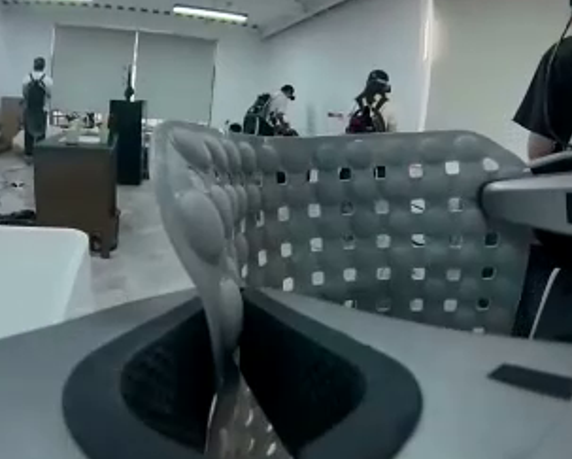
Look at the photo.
between the point at x=233, y=59 and the point at x=208, y=6 which is further from camera
Answer: the point at x=233, y=59
Need depth of the point at x=442, y=59 from the camera. (Unit: m) A rough figure will do.
Answer: 2.5 meters
What's the distance to the point at x=131, y=246 from the camera position? (Unit: m) A rough figure will do.
Answer: 1.9 meters
